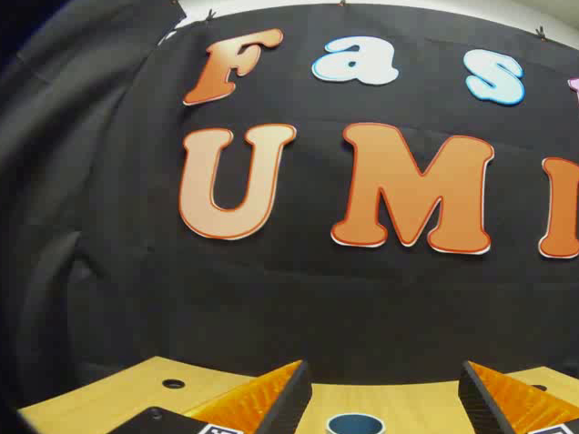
Q1. Can you tell me whether the point at (545,422) or the point at (502,285) is closer to the camera? Use a full sentence.
A1. Measured from the camera, the closer of the point at (545,422) and the point at (502,285) is the point at (545,422).

Q2. Answer this for the image: the point at (565,226) closer to the camera than the point at (383,43)? Write 1 for yes and 0 for no.
A2. 1

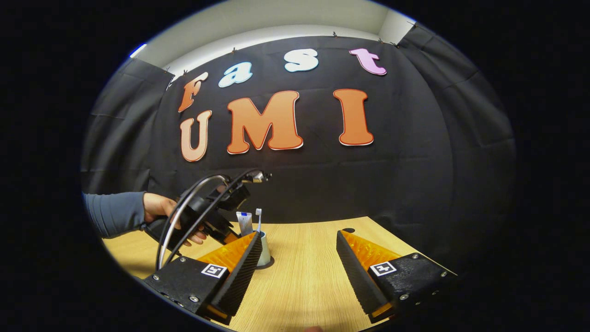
Q3. Can you tell me whether the point at (200,166) or the point at (398,192) is closer to the camera? Use a full sentence.
A3. Measured from the camera, the closer of the point at (200,166) and the point at (398,192) is the point at (398,192).

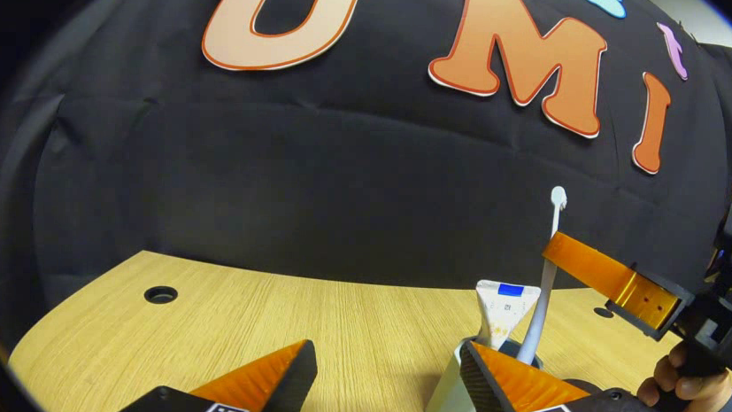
Q4. Can you tell me whether the point at (587,167) or the point at (202,294) is closer to the camera? Use a full sentence.
A4. Measured from the camera, the closer of the point at (587,167) and the point at (202,294) is the point at (202,294).

